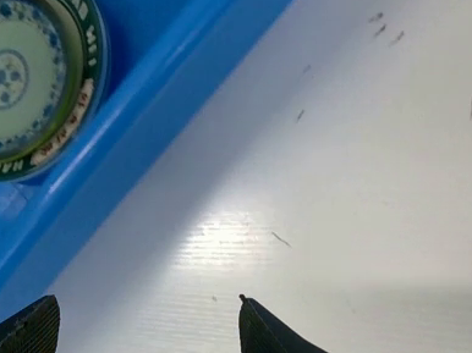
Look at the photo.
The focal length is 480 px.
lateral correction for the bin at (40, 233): Left.
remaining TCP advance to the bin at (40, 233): 0.110 meters.
